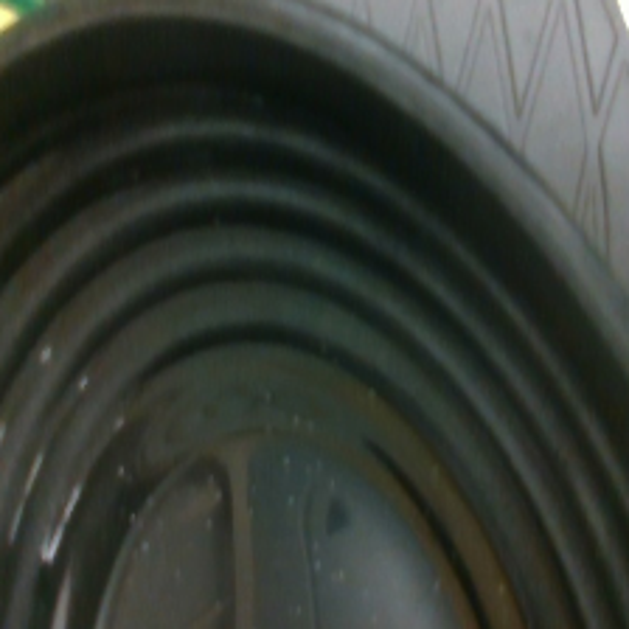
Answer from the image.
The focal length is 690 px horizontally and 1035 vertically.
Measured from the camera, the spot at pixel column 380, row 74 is 6 cm away.
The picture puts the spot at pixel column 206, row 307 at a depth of 10 cm.
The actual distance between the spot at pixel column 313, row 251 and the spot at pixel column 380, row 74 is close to 3 cm.
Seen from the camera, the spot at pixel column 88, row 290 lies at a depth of 10 cm.
